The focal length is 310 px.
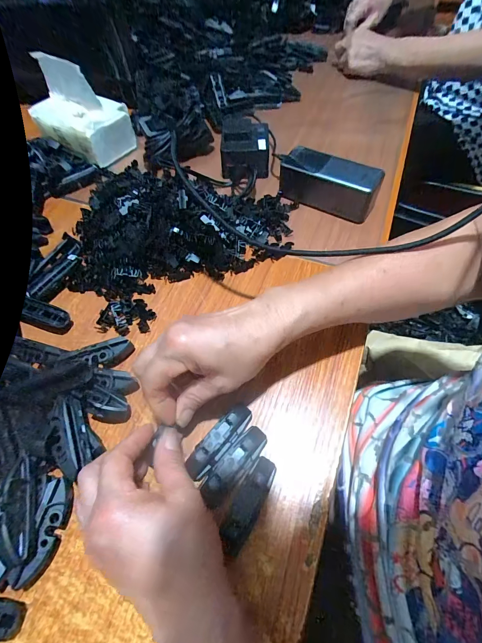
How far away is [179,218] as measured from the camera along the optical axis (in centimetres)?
37.3

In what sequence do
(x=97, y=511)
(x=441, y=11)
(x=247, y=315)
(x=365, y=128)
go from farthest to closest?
(x=441, y=11) → (x=365, y=128) → (x=247, y=315) → (x=97, y=511)

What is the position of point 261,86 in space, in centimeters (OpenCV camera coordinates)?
(4.0, -45.5, 59.8)

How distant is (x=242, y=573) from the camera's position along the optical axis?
0.231 m

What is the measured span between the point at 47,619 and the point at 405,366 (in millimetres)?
536

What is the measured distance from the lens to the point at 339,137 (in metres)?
0.539

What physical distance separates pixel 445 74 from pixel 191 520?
31.85 inches

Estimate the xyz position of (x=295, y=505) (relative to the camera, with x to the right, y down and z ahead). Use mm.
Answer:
(45, 150, 251)

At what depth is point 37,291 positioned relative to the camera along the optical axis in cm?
36.9

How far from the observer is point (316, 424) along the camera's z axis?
284 mm

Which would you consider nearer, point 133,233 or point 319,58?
point 133,233

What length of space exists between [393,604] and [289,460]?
0.442 feet

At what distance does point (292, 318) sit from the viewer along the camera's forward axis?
243mm

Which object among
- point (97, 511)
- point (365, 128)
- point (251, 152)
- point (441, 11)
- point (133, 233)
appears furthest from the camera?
point (441, 11)

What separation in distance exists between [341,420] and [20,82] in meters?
0.886

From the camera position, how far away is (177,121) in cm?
47.7

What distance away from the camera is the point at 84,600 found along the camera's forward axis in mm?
229

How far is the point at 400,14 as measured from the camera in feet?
2.716

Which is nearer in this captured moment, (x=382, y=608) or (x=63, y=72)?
(x=382, y=608)

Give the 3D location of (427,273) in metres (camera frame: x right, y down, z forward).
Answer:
(0.161, -0.042, 0.264)

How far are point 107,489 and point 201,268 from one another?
0.249 m

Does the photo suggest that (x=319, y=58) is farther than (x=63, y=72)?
Yes

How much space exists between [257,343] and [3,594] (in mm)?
262
